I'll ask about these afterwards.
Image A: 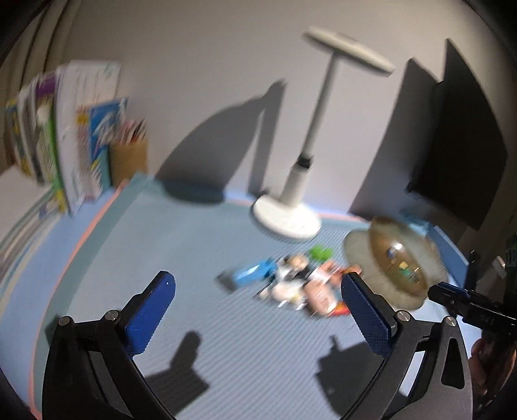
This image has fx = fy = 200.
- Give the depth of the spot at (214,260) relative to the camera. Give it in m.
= 0.295
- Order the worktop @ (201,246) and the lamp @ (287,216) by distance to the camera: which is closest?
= worktop
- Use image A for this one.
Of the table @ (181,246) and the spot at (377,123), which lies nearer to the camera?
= table @ (181,246)
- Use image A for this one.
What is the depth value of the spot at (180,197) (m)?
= 0.399
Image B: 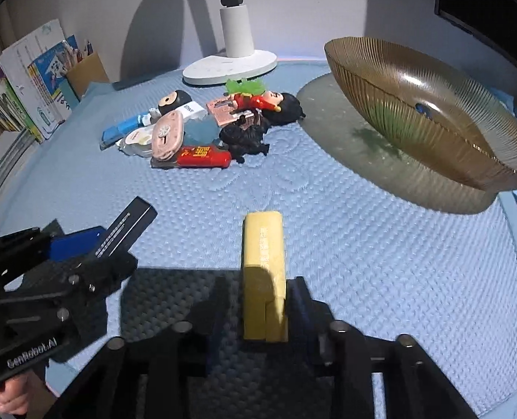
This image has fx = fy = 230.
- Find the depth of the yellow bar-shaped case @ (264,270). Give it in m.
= 0.118
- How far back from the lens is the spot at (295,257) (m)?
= 0.132
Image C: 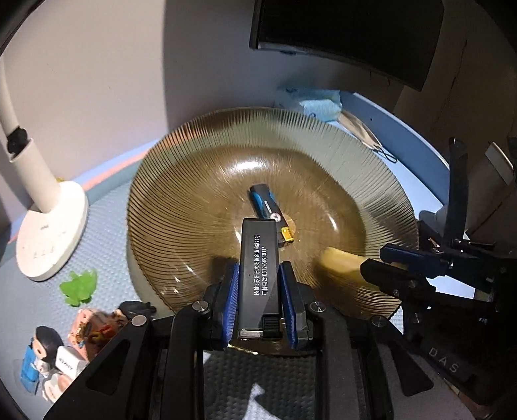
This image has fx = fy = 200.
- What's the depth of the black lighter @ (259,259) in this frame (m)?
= 0.112
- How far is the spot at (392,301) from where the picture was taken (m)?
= 0.115
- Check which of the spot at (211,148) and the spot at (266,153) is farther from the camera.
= spot at (266,153)
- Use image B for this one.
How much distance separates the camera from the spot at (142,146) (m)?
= 0.199
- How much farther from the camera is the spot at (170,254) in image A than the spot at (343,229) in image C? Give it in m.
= 0.058
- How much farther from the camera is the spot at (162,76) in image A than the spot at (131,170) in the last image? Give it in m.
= 0.085
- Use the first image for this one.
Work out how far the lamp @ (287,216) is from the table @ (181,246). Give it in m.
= 0.232
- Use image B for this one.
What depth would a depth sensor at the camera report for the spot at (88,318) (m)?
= 0.116
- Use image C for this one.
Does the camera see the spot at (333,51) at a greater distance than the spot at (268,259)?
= yes
